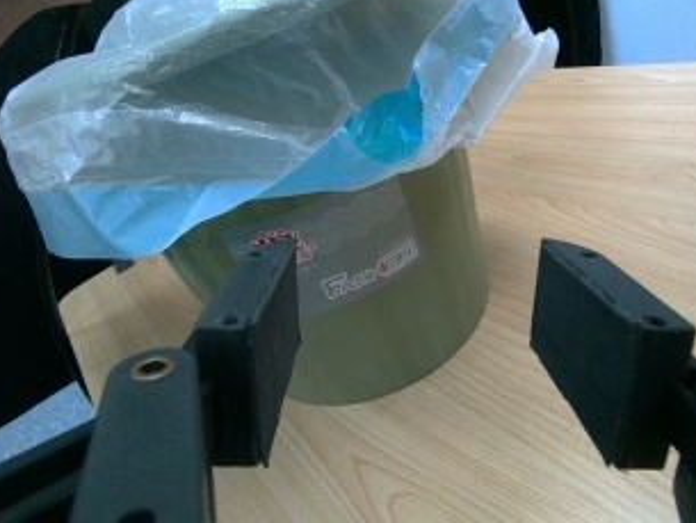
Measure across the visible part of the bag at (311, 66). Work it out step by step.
Real size ≈ 20.4 cm
Opposite edges: (11, 162), (517, 1)
Apparent size = √((517 - 11)² + (162 - 1)²) = 531 px
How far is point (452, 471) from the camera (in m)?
0.217
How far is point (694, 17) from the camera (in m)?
1.565
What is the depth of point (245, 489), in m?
0.247
